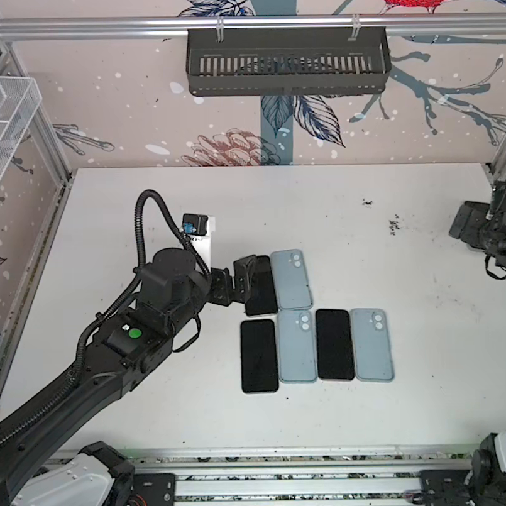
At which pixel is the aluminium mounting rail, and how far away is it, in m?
(285, 491), 0.764 m
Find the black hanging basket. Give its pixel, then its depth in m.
(245, 61), 1.102 m
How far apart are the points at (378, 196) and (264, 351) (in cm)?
52.5
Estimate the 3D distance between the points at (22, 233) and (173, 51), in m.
0.611
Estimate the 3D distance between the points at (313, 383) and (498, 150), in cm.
83.1
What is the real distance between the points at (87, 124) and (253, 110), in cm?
43.5
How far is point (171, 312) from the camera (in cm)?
59.2
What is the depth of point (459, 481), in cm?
75.5
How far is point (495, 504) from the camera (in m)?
0.685
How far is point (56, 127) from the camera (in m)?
1.193
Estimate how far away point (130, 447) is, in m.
0.804
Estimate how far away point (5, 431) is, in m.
0.447
